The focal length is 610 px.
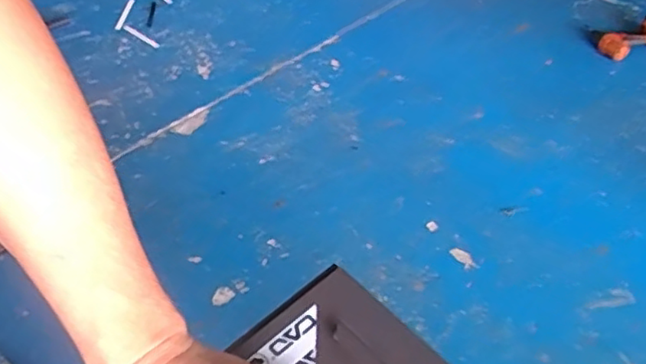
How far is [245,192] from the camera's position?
173.3 centimetres

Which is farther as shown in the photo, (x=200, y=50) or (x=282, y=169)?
(x=200, y=50)

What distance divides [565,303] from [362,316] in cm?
117.4

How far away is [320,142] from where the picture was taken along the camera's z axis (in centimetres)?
184.6

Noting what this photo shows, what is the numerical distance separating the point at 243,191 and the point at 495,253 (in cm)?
70.3

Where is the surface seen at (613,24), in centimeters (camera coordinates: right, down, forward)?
(105.9, -57.8, 219.4)

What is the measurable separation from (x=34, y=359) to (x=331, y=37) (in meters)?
1.467

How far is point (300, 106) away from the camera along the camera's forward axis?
198.1 centimetres

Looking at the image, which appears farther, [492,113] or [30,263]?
[492,113]

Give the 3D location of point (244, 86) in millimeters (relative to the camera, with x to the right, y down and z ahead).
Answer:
(-267, -325, 2046)

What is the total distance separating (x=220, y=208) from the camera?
1706 millimetres

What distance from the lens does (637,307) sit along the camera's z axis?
144.8 cm

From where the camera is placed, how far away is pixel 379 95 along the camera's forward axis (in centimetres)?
203.2

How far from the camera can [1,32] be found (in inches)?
11.96

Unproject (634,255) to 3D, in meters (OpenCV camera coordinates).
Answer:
(0.782, 0.182, 1.547)

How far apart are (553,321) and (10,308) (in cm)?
129.6

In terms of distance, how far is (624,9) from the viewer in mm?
2344

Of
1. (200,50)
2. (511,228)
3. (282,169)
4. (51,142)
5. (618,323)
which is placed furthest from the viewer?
(200,50)

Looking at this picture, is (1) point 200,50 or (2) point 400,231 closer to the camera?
(2) point 400,231

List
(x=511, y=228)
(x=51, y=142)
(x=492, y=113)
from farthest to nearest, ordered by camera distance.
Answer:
(x=492, y=113), (x=511, y=228), (x=51, y=142)

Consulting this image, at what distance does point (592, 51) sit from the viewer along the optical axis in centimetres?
208.6

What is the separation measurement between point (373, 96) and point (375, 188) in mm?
437

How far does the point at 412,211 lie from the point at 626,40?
1072 millimetres
